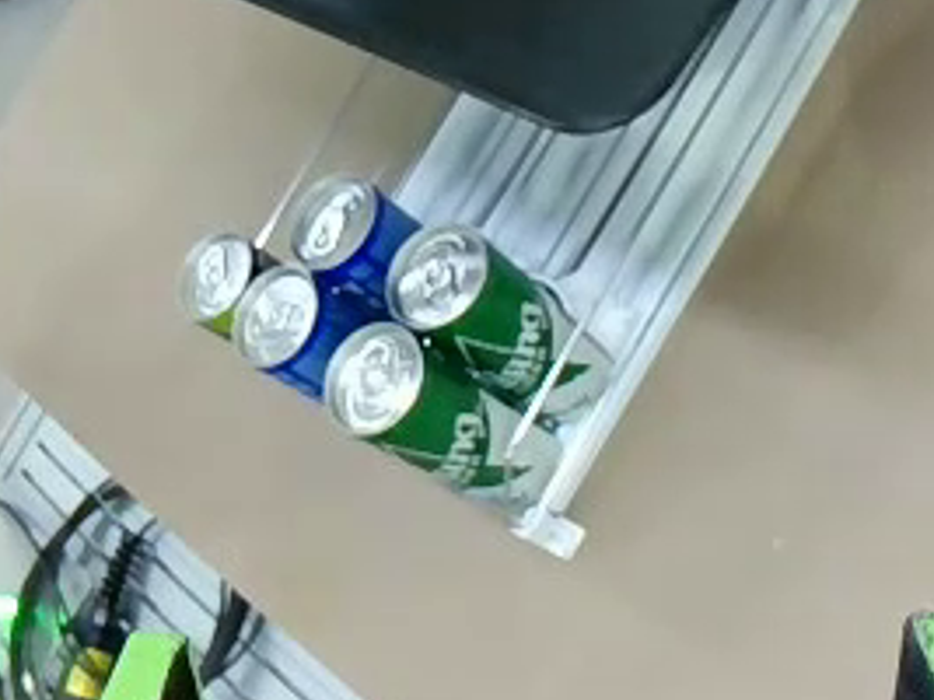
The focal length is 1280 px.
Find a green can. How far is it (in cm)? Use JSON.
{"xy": [393, 393], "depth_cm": 54.0}
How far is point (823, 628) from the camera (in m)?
0.56
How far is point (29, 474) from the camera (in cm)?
106.1
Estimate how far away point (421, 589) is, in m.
0.66
